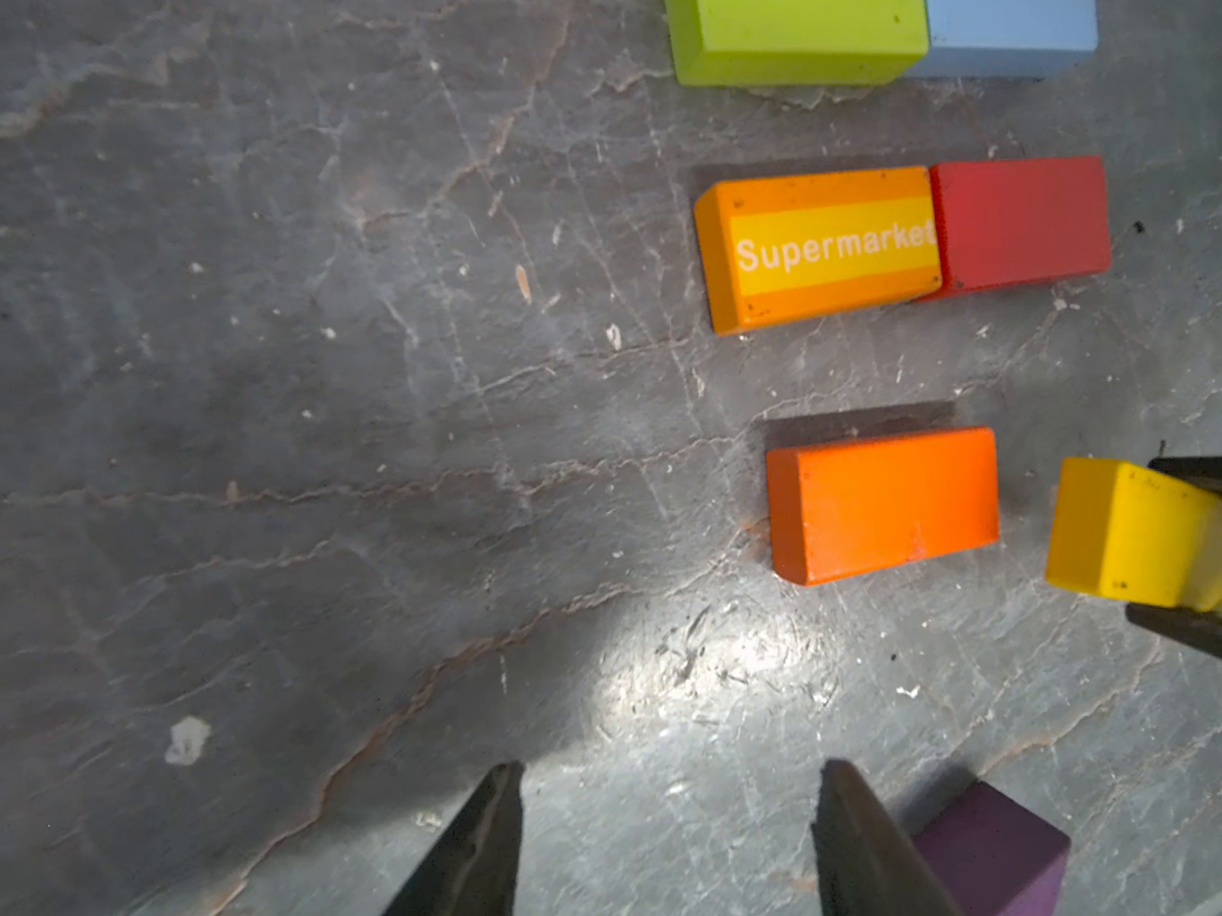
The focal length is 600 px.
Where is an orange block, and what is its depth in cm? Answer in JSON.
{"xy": [883, 504], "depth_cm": 14.4}
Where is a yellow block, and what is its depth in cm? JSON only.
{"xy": [1129, 530], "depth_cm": 13.9}
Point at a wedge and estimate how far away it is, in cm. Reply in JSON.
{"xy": [998, 868], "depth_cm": 15.7}
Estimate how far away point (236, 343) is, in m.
0.107
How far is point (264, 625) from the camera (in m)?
0.111
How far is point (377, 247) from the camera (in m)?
0.115
